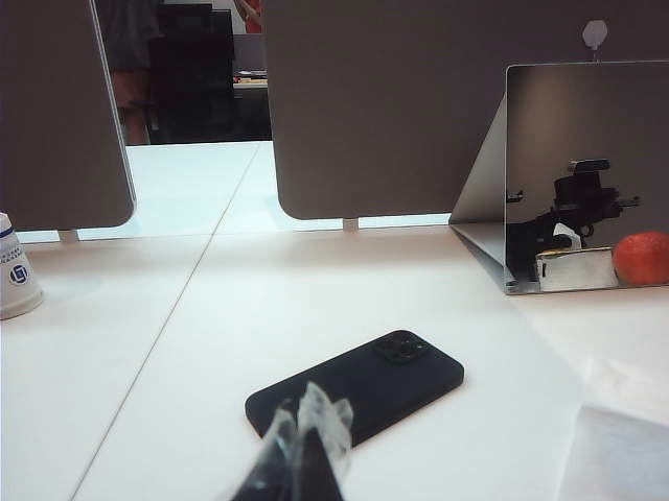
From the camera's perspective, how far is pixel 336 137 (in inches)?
24.66

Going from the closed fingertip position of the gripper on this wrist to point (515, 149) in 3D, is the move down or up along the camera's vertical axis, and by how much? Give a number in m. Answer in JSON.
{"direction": "up", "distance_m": 0.141}

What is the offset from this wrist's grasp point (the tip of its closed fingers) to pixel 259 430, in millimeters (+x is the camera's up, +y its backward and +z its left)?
(-84, -230, 48)

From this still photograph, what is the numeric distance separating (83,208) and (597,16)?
709mm

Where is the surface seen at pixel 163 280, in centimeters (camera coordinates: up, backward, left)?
(-3.4, -55.9, 21.1)

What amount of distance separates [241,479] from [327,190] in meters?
0.43

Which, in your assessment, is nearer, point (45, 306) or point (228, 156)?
point (45, 306)

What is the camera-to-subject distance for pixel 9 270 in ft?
1.59

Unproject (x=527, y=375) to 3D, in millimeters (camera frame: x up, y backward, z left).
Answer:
(-99, -380, -147)

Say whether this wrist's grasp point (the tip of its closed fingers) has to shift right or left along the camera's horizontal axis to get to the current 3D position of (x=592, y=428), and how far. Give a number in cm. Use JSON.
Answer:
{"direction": "right", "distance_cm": 17.9}

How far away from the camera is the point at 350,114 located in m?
0.61

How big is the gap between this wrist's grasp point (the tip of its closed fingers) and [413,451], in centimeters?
24.3

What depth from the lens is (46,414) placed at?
35.5cm

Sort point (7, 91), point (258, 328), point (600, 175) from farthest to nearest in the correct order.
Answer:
point (7, 91) > point (600, 175) > point (258, 328)

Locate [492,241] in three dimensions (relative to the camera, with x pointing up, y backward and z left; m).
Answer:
(0.012, -0.581, -0.183)

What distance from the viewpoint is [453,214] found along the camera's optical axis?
0.67 m

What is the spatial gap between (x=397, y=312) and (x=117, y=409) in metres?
0.26

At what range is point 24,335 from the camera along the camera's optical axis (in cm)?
45.7

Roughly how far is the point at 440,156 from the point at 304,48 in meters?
0.23

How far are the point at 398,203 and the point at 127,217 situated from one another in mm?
380

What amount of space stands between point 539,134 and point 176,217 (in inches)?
21.76

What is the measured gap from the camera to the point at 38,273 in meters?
0.58

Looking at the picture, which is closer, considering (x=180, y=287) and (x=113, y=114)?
(x=180, y=287)

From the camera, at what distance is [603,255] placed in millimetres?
508

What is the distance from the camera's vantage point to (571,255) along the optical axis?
1.654ft

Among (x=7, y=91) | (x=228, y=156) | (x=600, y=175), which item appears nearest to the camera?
(x=600, y=175)

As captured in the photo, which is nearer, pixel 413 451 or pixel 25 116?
pixel 413 451
